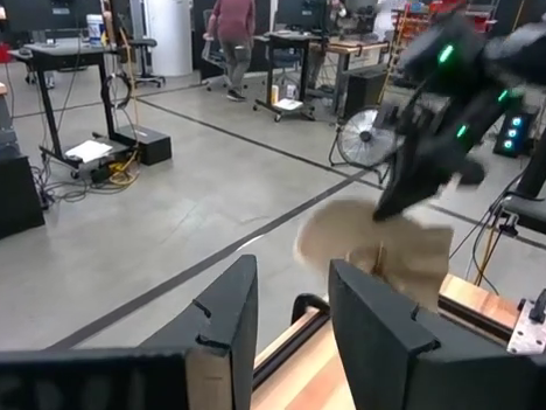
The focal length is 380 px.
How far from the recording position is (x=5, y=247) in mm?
2180

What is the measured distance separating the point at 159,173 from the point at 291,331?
2.681 meters

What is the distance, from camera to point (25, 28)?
2564 mm

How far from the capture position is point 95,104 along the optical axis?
4.236 m

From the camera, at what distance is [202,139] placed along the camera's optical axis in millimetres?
3877

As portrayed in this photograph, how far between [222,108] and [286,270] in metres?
3.282

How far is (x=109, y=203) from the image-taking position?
266.4 cm

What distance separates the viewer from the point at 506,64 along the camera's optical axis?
39.7cm

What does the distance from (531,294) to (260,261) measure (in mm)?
1470

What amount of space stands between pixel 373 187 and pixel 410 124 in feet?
9.075

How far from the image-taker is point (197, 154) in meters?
3.505

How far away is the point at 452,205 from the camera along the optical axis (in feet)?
9.352

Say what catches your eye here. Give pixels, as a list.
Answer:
- hat (377, 247)

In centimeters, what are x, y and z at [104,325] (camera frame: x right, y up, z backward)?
(-78.3, -55.7, -171.9)

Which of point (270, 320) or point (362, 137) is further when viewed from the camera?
point (362, 137)

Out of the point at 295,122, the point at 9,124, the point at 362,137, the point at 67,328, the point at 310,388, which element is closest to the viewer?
the point at 310,388

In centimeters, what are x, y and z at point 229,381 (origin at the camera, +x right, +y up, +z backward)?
(-0.7, -2.9, -6.1)

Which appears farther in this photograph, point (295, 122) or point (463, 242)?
point (295, 122)
